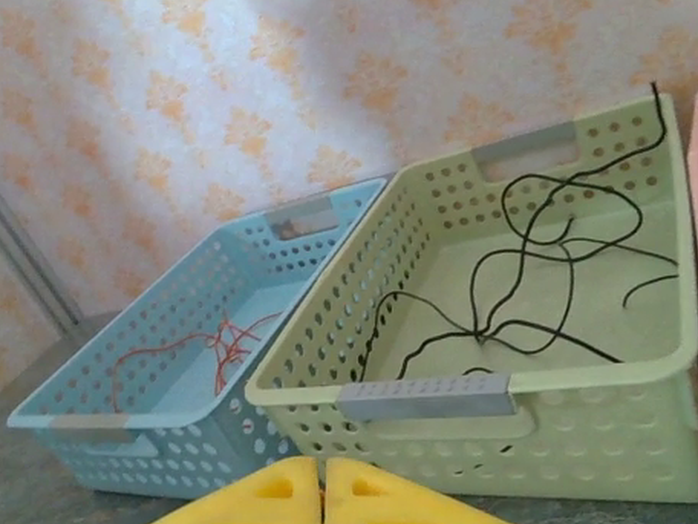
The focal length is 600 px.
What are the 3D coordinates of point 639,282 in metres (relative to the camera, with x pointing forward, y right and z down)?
(0.382, 0.182, 0.013)

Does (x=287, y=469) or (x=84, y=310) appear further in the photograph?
(x=84, y=310)

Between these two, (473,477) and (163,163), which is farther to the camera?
(163,163)

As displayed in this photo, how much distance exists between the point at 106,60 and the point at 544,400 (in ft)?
1.79

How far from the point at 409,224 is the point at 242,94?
0.664 ft

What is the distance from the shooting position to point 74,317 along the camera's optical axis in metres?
0.84

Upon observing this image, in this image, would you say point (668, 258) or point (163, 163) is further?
point (163, 163)

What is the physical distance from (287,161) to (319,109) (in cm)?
6.7

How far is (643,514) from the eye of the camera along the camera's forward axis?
0.25 m

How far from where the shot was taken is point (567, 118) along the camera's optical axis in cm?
45.8

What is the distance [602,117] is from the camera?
43.8 cm

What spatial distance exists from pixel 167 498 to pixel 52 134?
472 millimetres

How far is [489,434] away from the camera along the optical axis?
257 mm

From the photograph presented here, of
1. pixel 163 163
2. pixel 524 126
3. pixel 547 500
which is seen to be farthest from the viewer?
pixel 163 163

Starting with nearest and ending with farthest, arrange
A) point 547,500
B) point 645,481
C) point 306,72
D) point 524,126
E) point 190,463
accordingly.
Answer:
point 645,481 → point 547,500 → point 190,463 → point 524,126 → point 306,72

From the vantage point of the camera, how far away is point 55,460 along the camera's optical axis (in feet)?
1.68

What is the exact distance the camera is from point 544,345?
36.9 centimetres

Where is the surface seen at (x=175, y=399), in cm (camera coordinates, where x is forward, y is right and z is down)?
(50.8, -15.0, 11.8)

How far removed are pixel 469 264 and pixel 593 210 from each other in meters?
0.10

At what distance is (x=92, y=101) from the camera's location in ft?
2.07

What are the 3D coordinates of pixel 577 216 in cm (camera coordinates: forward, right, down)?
(47.9, 18.0, -3.6)

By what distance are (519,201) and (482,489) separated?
0.886ft

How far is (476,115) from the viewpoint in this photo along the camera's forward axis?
19.07 inches
